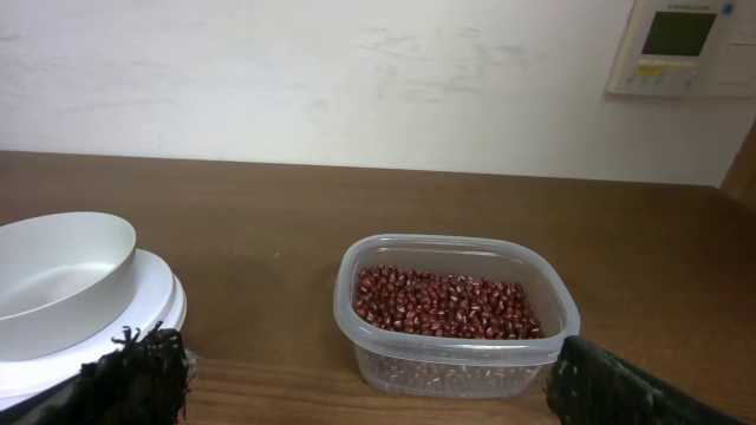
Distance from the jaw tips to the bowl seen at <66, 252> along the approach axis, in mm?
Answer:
191 millimeters from the fingertips.
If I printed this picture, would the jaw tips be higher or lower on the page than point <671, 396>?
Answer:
In the picture, the jaw tips appear higher than point <671, 396>.
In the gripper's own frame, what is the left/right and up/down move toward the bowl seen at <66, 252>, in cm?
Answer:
The gripper should go 24.9 centimeters to the left and 8.5 centimeters down.
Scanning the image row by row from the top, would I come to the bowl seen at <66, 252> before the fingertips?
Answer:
Yes.
